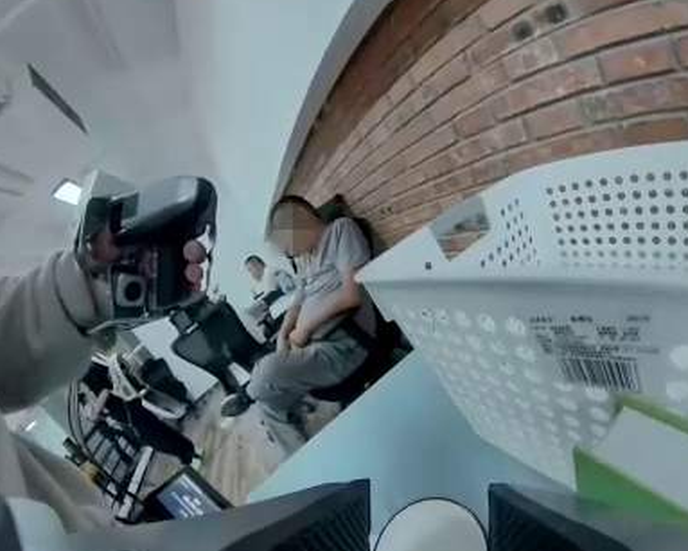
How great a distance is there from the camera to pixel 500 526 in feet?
0.199

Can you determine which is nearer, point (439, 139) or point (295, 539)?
point (295, 539)

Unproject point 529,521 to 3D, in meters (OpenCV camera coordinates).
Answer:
(0.051, 0.071, 0.045)

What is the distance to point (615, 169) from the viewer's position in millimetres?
177

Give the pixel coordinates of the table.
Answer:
(388, 437)

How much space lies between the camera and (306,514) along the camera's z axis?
0.065 metres

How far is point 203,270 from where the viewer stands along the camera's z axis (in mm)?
239

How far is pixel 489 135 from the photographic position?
578 mm

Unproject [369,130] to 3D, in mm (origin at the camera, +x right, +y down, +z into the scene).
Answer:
(68, -524, 975)

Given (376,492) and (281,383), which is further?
(281,383)

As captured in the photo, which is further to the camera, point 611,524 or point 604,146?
point 604,146

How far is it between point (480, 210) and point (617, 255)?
0.159 meters

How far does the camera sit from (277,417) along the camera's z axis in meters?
1.078

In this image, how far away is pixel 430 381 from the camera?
0.374m

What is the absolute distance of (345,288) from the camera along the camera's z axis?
1144 mm

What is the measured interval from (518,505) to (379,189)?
114.0cm

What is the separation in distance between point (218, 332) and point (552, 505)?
1.852 meters

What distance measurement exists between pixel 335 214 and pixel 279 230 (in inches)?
11.23
